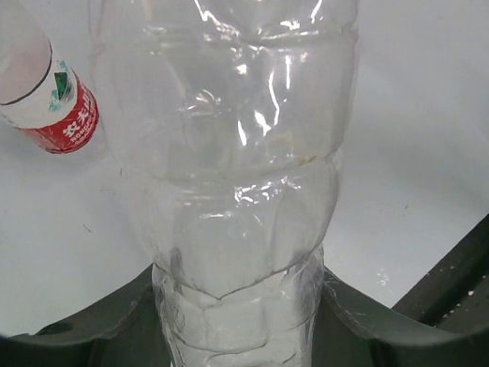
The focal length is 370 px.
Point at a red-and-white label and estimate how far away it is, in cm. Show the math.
Pixel: (57, 115)
Endpoints: (26, 134), (83, 85)
Size in pixels = sqrt((83 - 26)**2 + (134 - 85)**2) = 75 px
Real size ~ 5.7 cm
Distance = focal length * real size / size in pixels = 370 * 5.7 / 75 = 28.1 cm
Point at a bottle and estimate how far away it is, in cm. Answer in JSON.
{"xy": [3, 60], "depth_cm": 20.9}
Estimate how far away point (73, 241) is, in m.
0.34
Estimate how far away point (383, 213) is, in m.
0.34
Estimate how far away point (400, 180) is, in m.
0.35
